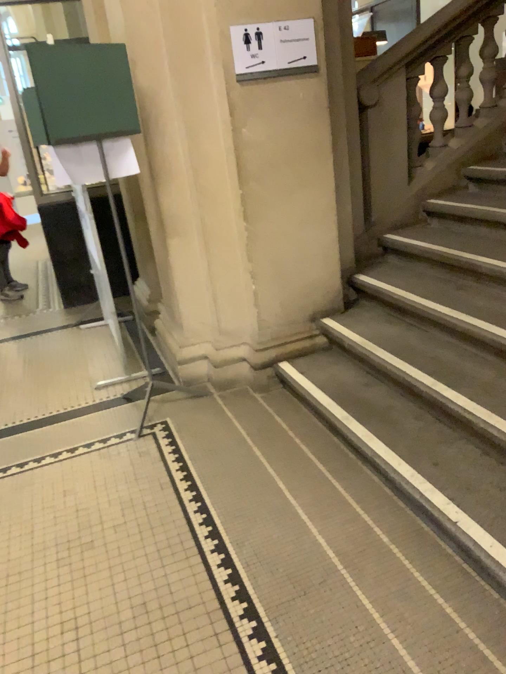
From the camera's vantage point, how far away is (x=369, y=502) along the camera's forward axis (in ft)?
7.13

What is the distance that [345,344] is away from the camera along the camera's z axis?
3.01 m

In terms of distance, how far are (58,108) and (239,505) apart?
1851 mm

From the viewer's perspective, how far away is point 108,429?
9.66ft

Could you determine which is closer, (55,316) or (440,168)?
(440,168)

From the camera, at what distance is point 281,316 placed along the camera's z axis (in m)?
3.13

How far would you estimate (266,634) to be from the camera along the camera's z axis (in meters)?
1.67

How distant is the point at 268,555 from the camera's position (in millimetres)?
1970

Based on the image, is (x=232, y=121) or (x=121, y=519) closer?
(x=121, y=519)

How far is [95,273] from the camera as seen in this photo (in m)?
3.16

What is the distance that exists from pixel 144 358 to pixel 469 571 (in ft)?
7.93

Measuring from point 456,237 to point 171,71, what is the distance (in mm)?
1776

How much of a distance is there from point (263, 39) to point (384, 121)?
3.49 feet

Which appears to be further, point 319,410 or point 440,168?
point 440,168

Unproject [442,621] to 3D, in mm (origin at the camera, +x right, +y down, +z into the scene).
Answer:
(548, 832, 1643)

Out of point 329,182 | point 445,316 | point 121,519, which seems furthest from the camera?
point 329,182

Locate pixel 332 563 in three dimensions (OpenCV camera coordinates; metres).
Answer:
(0.26, 0.77, 1.90)

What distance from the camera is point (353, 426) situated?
2.40 meters

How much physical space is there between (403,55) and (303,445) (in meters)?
2.32

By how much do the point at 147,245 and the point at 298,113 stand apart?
1661 mm

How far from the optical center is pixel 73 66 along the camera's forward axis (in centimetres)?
246

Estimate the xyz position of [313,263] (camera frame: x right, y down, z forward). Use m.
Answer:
(0.33, -0.40, 3.12)

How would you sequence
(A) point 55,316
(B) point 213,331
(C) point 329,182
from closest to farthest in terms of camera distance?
(C) point 329,182 < (B) point 213,331 < (A) point 55,316
